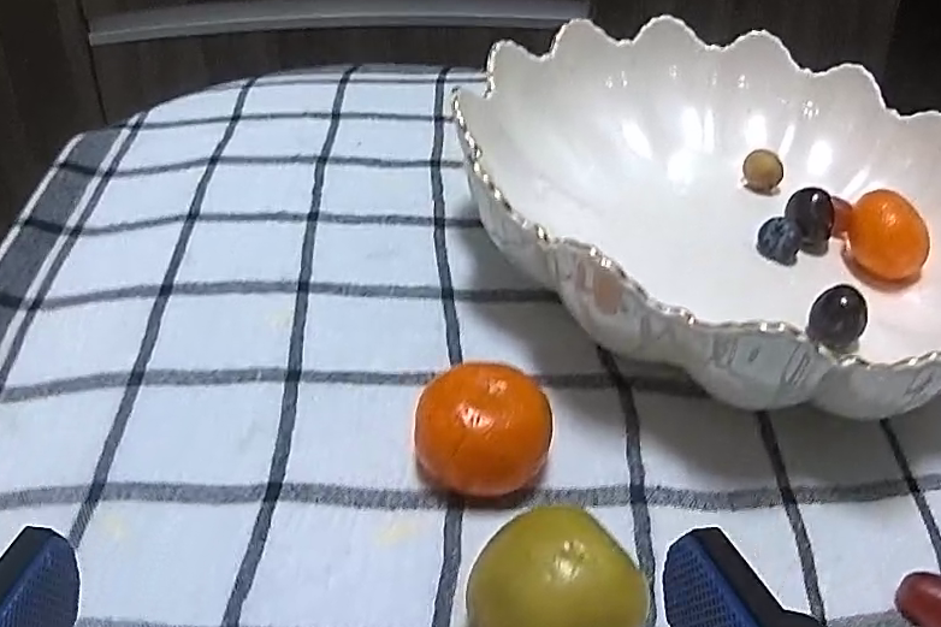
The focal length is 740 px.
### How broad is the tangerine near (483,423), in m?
The tangerine near (483,423): about 0.043 m.

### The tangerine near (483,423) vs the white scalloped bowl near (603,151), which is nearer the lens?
The tangerine, by the look of it.

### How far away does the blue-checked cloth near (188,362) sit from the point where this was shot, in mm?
I'd say 281 mm.

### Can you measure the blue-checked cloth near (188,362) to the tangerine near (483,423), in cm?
12.2 cm

